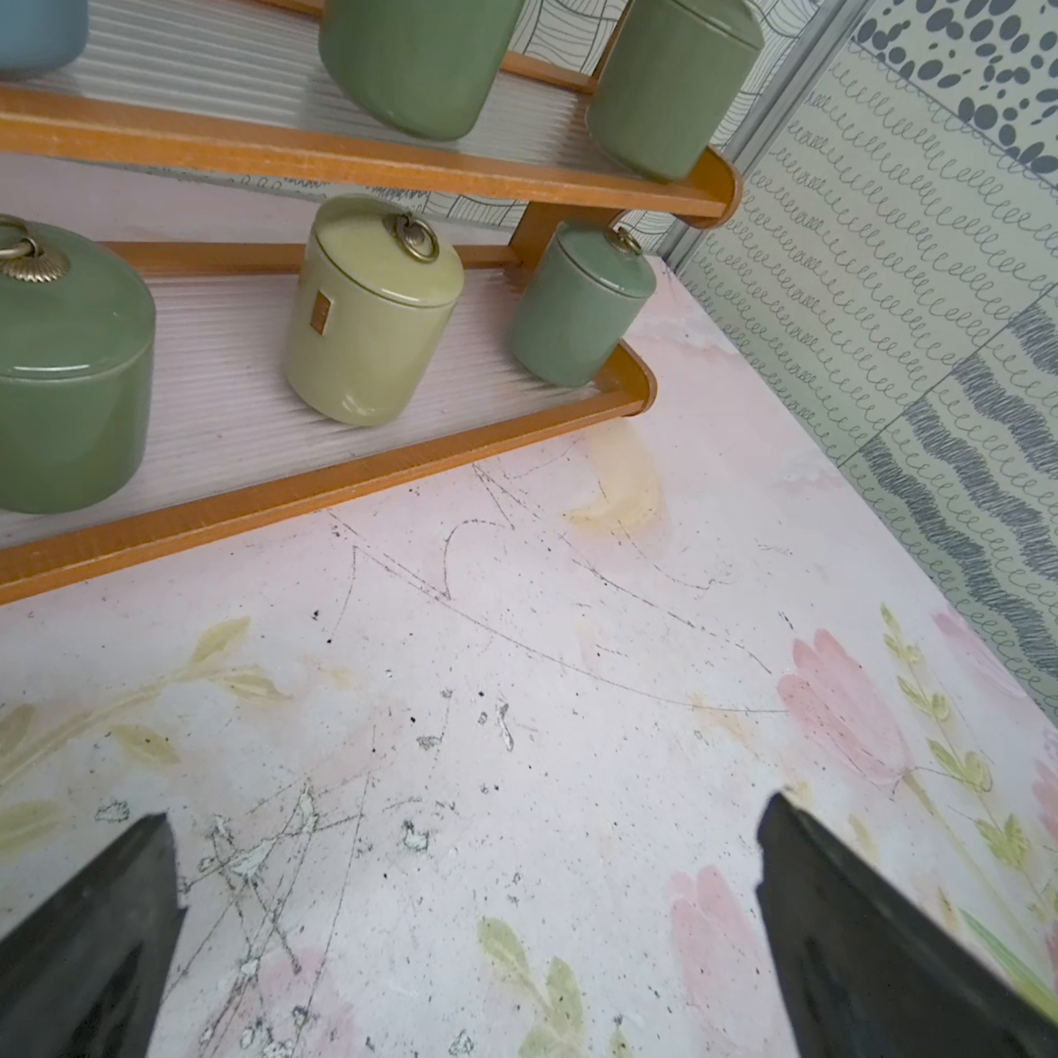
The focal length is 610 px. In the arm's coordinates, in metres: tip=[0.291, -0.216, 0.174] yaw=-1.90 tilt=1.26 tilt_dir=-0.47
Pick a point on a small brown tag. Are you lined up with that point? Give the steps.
Small brown tag: at (318, 312)
Spot straight below the gripper: (282, 996)
Offset right in the image ≈ -0.049 m (as if seen from straight overhead; perspective puts the point's pixel right of the landing spot)
Offset up in the image ≈ 0.241 m
Image right, in the arm's axes = (cos(yaw), sin(yaw)) = (cos(-1.90), sin(-1.90)) = (-0.323, -0.946)
Image up, in the arm's axes = (-sin(yaw), cos(yaw)) = (0.946, -0.323)
Move = offset right · image right + offset up · image up = -0.049 · (-0.323, -0.946) + 0.241 · (0.946, -0.323) = (0.244, -0.031) m
Target = tip + move = (0.291, -0.216) + (0.244, -0.031) = (0.535, -0.247) m
Distance to move = √(0.244² + (-0.031)²) = 0.246 m
Lined up (within 0.02 m)? 0.246 ≥ 0.02, so no
